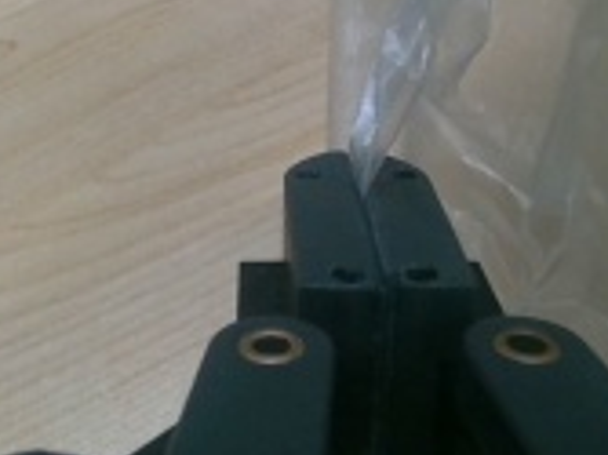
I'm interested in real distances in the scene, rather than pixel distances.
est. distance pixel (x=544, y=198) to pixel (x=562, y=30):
0.047 metres
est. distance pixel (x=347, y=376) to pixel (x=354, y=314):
0.007 metres
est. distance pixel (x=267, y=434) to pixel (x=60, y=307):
0.118 metres
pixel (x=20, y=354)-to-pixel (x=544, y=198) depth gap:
0.027 metres
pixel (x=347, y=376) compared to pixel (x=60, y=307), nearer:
pixel (x=347, y=376)
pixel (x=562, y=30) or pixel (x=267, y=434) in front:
pixel (x=267, y=434)
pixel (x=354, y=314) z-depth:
0.083 metres
